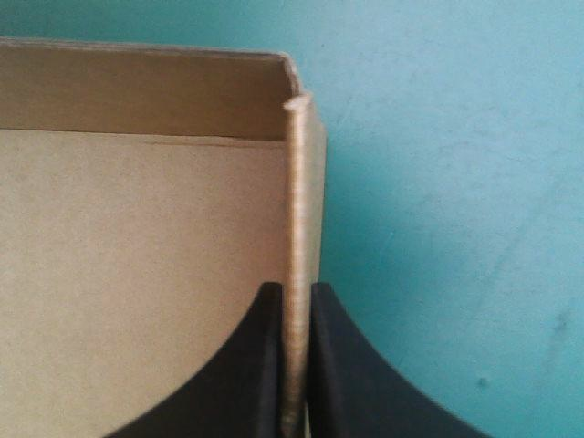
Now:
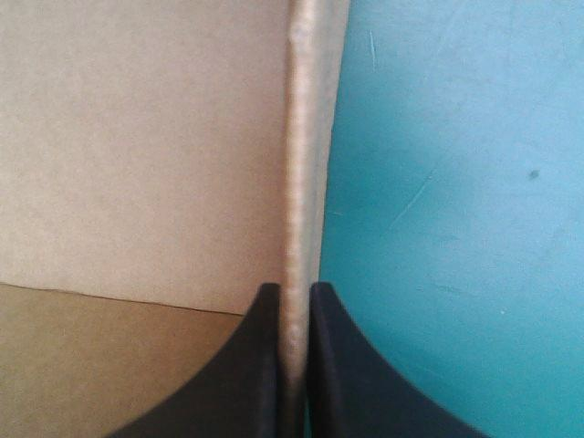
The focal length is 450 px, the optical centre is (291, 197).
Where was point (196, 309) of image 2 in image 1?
out of view
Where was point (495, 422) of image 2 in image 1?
out of view
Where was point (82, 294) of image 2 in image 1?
out of view
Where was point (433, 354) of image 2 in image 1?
out of view
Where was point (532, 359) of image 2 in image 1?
out of view
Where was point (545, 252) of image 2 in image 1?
out of view
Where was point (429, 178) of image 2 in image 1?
hidden
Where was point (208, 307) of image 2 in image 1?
out of view
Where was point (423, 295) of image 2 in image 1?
out of view
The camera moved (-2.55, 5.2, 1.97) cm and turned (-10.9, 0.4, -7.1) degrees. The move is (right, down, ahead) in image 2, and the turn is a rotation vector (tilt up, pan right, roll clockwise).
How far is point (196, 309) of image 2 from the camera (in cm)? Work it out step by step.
Same point in image 1: out of view, so can't triangulate
Depth ≈ 20.0 cm
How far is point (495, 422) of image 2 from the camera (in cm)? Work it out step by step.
Same point in image 1: out of view, so can't triangulate
Depth ≈ 19.2 cm
